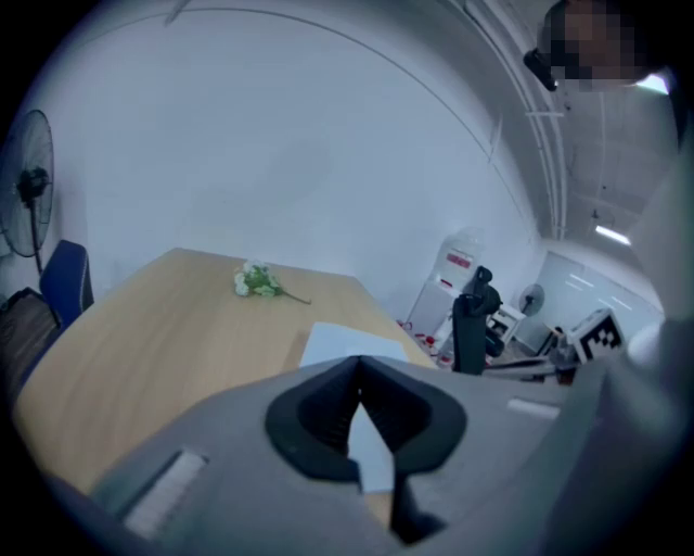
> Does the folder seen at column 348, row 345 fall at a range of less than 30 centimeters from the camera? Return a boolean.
False
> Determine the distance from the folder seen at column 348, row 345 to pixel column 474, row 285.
198.9 centimeters
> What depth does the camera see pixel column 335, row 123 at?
67.8 centimeters
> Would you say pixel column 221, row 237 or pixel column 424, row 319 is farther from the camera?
Pixel column 424, row 319
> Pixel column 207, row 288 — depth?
44.8 centimeters
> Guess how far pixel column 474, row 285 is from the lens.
172.8 centimeters
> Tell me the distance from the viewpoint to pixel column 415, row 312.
143.1 centimeters
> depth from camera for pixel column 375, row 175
87.3 centimeters
